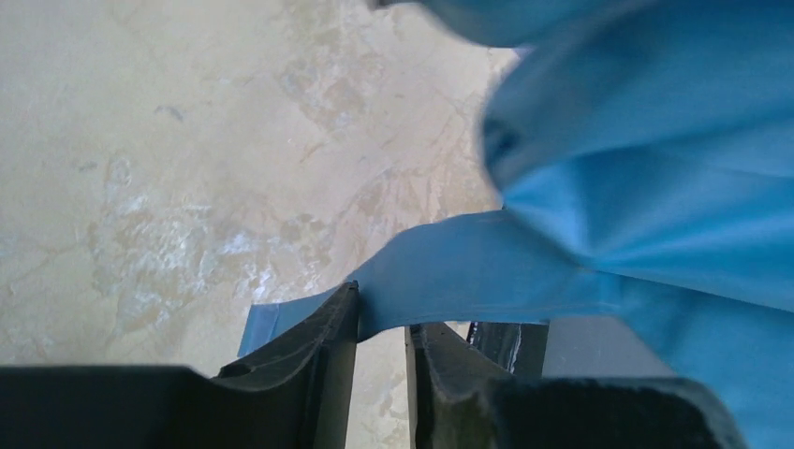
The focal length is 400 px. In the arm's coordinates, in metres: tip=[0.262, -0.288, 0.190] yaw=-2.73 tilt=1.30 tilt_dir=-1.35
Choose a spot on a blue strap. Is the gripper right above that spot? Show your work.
Blue strap: pixel (469, 271)
Spot straight below the gripper: (381, 293)
Error right in the picture ≈ 0.000 m
Error up in the picture ≈ -0.002 m
Picture right, in the arm's axes = (cos(yaw), sin(yaw)) = (cos(-2.73), sin(-2.73)) = (-0.916, -0.400)
Picture up, in the arm's axes = (-sin(yaw), cos(yaw)) = (0.400, -0.916)
Move = error right * picture right + error up * picture up = 0.000 * (-0.916, -0.400) + (-0.002) * (0.400, -0.916) = (-0.001, 0.002) m
Goal = tip + move = (0.262, -0.288) + (-0.001, 0.002) = (0.261, -0.286) m
Distance to move = sqrt((-0.001)^2 + 0.002^2) = 0.002 m
Lined up (within 0.02 m)? 0.002 < 0.02, so yes
